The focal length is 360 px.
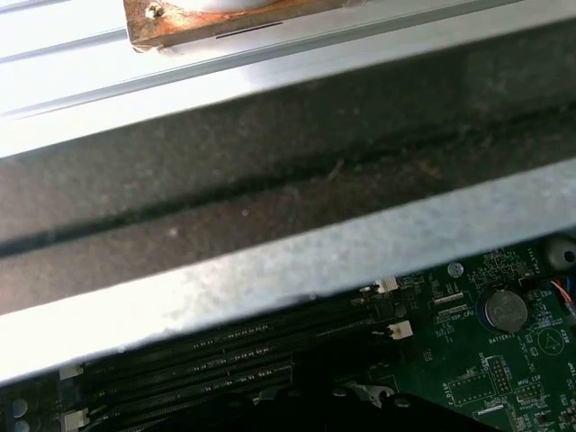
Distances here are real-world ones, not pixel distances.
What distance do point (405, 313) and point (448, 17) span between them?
0.199 meters

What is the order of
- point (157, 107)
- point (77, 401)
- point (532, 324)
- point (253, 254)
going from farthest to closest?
point (157, 107) > point (532, 324) > point (77, 401) > point (253, 254)

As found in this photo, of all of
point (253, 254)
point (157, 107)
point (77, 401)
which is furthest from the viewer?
point (157, 107)

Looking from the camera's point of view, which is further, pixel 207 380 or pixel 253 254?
pixel 207 380

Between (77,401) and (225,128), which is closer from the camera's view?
(225,128)

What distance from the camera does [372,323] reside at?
0.551ft

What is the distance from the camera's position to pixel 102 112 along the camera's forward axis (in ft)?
0.728

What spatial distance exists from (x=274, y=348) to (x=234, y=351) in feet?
0.061

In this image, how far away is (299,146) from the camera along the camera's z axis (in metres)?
0.030

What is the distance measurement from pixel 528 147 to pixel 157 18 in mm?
249

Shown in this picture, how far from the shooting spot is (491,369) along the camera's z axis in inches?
6.56

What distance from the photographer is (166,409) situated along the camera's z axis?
16.2cm

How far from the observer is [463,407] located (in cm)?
16.3

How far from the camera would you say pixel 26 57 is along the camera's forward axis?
0.757 ft

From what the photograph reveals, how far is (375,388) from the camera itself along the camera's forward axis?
0.537 ft

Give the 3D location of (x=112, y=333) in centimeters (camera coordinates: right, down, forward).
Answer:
(-1.4, 0.9, 2.8)

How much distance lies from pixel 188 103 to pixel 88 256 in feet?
0.701

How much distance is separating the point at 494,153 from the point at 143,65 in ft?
0.805

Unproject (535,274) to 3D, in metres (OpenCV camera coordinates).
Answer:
(0.124, 0.027, 0.176)

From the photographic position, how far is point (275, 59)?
0.753 feet

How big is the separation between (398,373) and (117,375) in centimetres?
13.1

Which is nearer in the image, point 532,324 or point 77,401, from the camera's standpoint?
point 77,401

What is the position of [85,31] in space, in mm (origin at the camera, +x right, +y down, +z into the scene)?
(-135, -125, 234)
